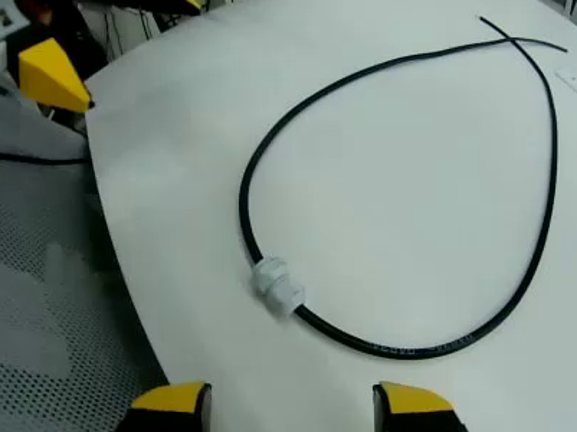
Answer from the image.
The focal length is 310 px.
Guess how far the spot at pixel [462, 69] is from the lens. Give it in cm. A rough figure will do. 27
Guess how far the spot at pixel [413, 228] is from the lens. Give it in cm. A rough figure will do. 19
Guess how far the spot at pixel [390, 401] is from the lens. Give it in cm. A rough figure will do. 8
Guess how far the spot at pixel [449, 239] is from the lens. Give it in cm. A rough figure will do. 18
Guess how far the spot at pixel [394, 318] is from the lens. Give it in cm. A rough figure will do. 16
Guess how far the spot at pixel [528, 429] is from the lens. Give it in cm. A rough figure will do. 11
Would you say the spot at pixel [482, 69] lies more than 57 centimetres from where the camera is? no
